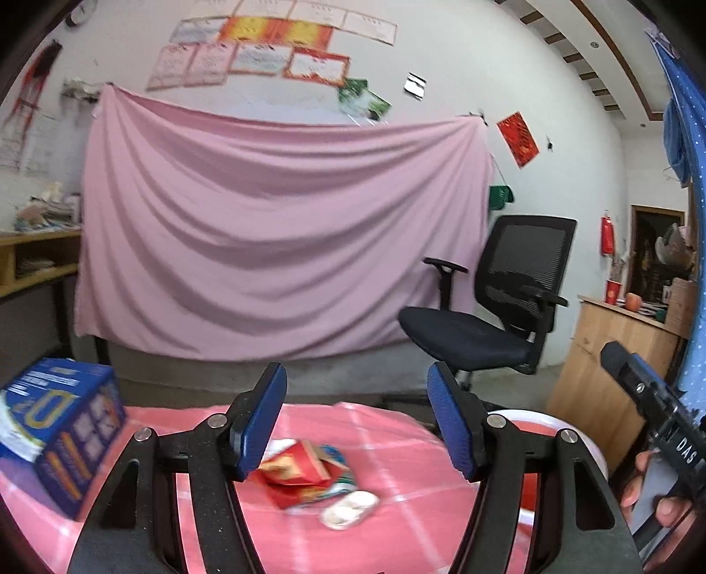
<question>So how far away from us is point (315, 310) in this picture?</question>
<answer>105.3 cm</answer>
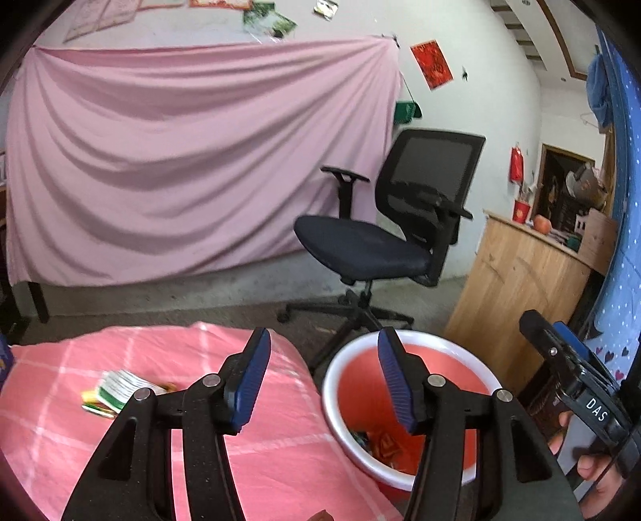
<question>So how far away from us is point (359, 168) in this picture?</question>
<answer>107.0 cm</answer>
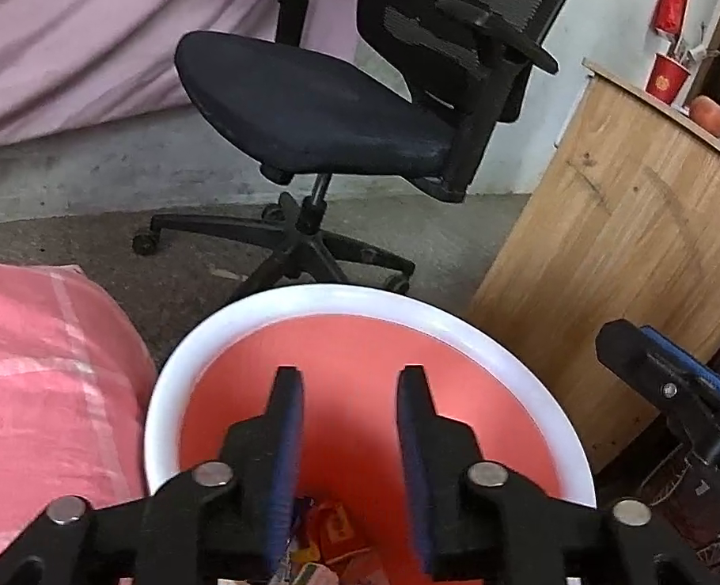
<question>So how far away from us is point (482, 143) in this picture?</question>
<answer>62.2 cm</answer>
